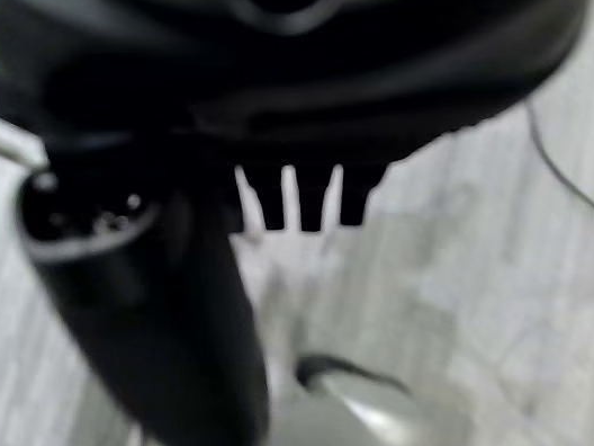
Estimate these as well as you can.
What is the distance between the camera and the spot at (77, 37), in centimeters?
around 4.2 centimeters

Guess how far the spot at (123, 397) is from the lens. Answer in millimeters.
around 67 millimeters

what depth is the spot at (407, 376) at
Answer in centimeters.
around 57.7 centimeters

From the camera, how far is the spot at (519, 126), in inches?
around 23.7 inches

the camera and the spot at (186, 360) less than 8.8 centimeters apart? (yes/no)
yes

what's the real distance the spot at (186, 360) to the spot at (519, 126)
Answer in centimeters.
around 70.3 centimeters

